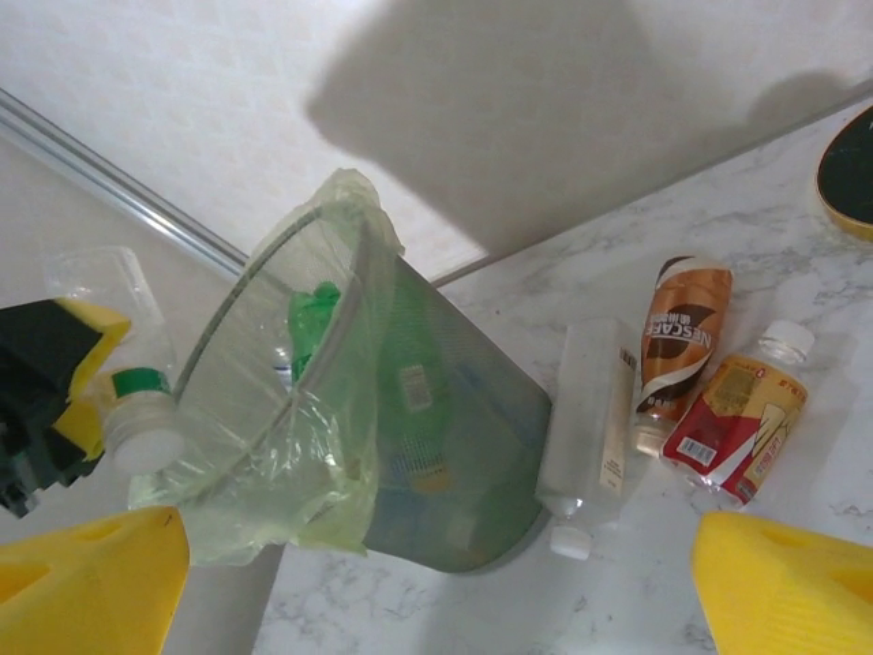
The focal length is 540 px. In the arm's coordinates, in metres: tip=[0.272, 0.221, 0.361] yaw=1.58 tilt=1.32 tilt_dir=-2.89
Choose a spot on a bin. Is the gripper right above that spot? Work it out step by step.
Bin: pixel (437, 471)
Spot straight below the gripper: below the picture
Offset right in the picture ≈ -0.183 m
Offset up in the picture ≈ 0.173 m
Picture right, in the arm's axes = (cos(yaw), sin(yaw)) = (cos(1.58), sin(1.58)) = (-0.009, 1.000)
Picture up, in the arm's axes = (-sin(yaw), cos(yaw)) = (-1.000, -0.009)
Move = offset right × picture right + offset up × picture up = -0.183 × (-0.009, 1.000) + 0.173 × (-1.000, -0.009) = (-0.171, -0.185) m
New position = tip + move = (0.272, 0.221) + (-0.171, -0.185) = (0.101, 0.036) m
Length of the move = √((-0.171)² + (-0.185)²) = 0.252 m
Lined up (within 0.02 m)? 0.252 ≥ 0.02, so no
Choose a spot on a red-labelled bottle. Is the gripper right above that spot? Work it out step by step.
Red-labelled bottle: pixel (744, 426)
Spot straight below the gripper: below the picture
Offset right in the picture ≈ 0.010 m
Offset up in the picture ≈ 0.168 m
Picture right, in the arm's axes = (cos(yaw), sin(yaw)) = (cos(1.58), sin(1.58)) = (-0.009, 1.000)
Picture up, in the arm's axes = (-sin(yaw), cos(yaw)) = (-1.000, -0.009)
Move = offset right × picture right + offset up × picture up = 0.010 × (-0.009, 1.000) + 0.168 × (-1.000, -0.009) = (-0.168, 0.008) m
New position = tip + move = (0.272, 0.221) + (-0.168, 0.008) = (0.104, 0.229) m
Length of the move = √((-0.168)² + 0.008²) = 0.168 m
Lined up (within 0.02 m)? 0.168 ≥ 0.02, so no
